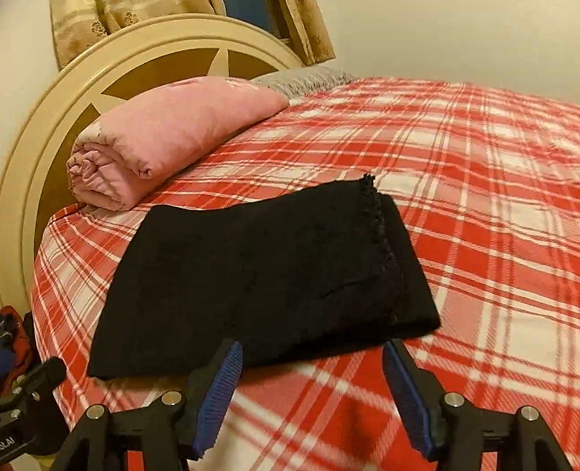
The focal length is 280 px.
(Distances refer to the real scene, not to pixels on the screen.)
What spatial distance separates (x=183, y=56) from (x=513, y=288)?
49.51 inches

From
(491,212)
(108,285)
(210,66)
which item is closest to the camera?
(491,212)

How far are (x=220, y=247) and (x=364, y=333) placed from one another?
153 mm

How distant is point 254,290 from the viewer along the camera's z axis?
19.8 cm

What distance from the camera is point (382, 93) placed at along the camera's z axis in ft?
2.65

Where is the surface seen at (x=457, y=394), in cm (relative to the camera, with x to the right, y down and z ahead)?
(5.1, 4.7, 6.3)

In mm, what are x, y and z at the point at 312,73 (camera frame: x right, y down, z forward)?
(84, -703, 1054)

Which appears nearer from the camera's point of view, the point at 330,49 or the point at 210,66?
the point at 210,66

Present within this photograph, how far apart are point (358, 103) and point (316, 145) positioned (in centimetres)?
34.2

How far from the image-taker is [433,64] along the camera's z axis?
1321 mm

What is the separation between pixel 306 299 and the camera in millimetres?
172

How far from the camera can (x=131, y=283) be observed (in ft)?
0.83

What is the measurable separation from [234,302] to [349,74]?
1.29m

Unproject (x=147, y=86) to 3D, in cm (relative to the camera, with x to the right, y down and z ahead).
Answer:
(-54.4, -58.2, 84.9)

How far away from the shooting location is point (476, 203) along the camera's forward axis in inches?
10.30

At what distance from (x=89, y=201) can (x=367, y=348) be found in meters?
0.72

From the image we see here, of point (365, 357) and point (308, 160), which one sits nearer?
point (365, 357)

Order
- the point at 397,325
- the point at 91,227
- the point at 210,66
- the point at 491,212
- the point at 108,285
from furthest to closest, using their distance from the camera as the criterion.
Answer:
the point at 210,66 → the point at 91,227 → the point at 108,285 → the point at 491,212 → the point at 397,325

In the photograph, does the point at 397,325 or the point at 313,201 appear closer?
the point at 397,325

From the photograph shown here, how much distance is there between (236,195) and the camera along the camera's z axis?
0.40m

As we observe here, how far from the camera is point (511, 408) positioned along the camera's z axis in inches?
4.03

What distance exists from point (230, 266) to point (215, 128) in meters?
0.47

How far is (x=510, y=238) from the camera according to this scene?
210mm
